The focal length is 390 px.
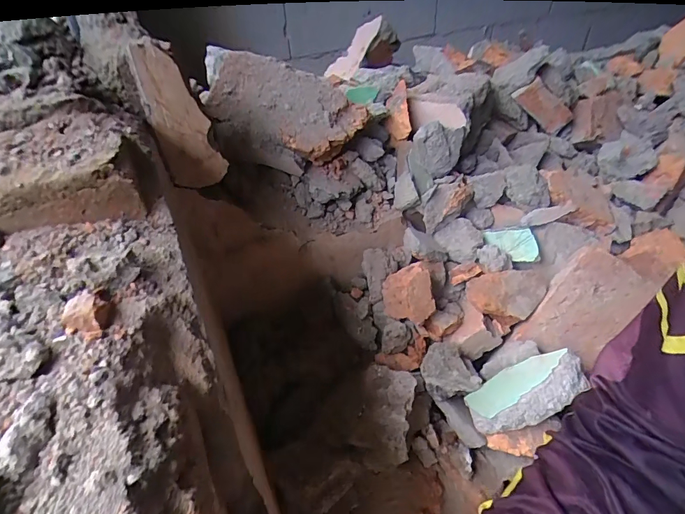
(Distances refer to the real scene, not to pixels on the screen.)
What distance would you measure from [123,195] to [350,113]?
1.085 feet

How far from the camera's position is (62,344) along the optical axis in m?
0.186

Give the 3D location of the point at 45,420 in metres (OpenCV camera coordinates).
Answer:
(-0.119, 0.065, 0.157)

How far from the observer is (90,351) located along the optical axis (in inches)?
7.24

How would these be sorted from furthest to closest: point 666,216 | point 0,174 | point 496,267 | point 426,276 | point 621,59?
point 621,59
point 666,216
point 496,267
point 426,276
point 0,174

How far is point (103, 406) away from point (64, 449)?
2.0 cm

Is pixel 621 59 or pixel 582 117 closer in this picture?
pixel 582 117

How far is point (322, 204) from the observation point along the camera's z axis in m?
0.484

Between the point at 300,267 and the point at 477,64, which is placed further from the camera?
the point at 477,64

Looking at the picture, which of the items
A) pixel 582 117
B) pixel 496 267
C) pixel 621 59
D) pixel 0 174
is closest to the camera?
pixel 0 174

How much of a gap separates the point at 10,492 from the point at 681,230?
0.785m

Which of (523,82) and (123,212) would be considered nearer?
(123,212)

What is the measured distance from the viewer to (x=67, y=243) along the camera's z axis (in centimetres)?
23.0

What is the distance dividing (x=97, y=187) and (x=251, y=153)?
23.1cm

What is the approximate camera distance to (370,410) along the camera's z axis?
0.405 metres

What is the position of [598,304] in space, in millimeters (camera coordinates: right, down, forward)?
(303, 57, 465)

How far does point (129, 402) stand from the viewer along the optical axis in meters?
0.176

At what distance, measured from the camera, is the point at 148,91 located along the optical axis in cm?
31.1

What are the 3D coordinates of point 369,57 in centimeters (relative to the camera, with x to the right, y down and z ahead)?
(8.5, -63.9, 125.9)

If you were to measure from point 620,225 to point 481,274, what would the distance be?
248 mm

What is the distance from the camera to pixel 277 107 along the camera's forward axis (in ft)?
1.523

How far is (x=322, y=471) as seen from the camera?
0.375 m

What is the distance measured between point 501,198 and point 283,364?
385 millimetres
